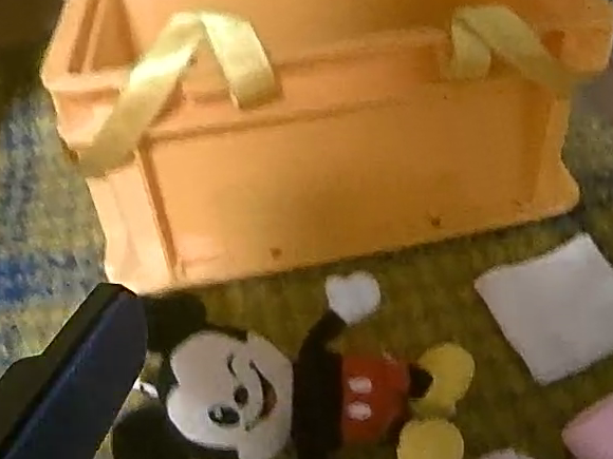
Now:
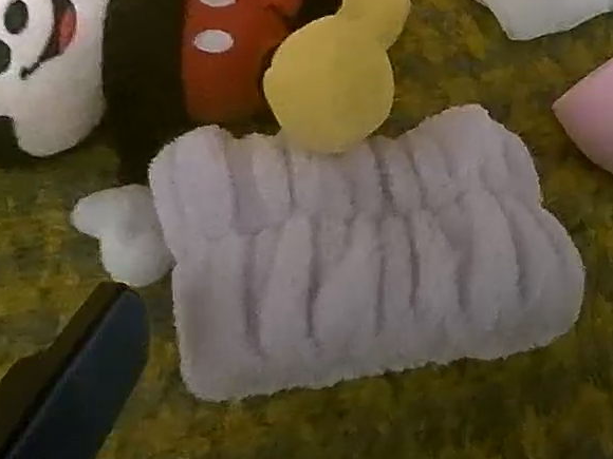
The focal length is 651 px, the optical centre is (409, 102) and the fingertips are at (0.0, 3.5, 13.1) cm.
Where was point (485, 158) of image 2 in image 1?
out of view
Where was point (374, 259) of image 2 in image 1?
out of view
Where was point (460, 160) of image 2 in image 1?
out of view
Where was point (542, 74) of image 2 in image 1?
[558, 403]
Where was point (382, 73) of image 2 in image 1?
[459, 444]
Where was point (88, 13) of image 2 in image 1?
[282, 391]
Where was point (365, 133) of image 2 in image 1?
out of view
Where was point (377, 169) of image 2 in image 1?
out of view
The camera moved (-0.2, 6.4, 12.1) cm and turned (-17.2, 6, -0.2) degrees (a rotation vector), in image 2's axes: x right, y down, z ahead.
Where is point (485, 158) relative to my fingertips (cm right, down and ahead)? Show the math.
In image 1: out of view, so can't triangulate
Estimated depth ≈ 13.5 cm
Right of the camera = (x − centre x) × depth / focal length = (485 − 409) × 13.5 / 651 = 1.6 cm
Down from the camera = (y − centre y) × depth / focal length = (158 − 102) × 13.5 / 651 = 1.2 cm
From the fingertips = (right, down, depth) − fingertips = (1.6, 1.2, 13.5) − (0.0, 3.5, 13.1) = (1.6, -2.3, 0.4) cm
Between the fingers? no
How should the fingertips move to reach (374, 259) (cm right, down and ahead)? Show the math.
In image 1: out of view, so can't triangulate
Estimated depth ≈ 11.5 cm
Right of the camera = (x − centre x) × depth / focal length = (374 − 409) × 11.5 / 651 = -0.6 cm
Down from the camera = (y − centre y) × depth / focal length = (259 − 102) × 11.5 / 651 = 2.8 cm
From the fingertips = (right, down, depth) − fingertips = (-0.6, 2.8, 11.5) − (0.0, 3.5, 13.1) = (-0.6, -0.7, -1.6) cm
Between the fingers? maybe
